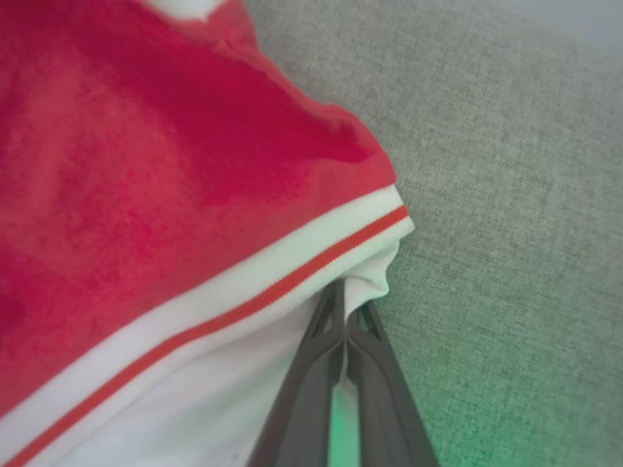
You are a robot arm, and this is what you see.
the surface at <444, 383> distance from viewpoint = 0.088 metres
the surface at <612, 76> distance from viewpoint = 0.107 metres
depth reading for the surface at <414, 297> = 0.091 metres
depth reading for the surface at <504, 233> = 0.094 metres
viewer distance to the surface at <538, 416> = 0.087 metres
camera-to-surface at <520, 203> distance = 0.096 metres
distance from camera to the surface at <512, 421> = 0.087 metres
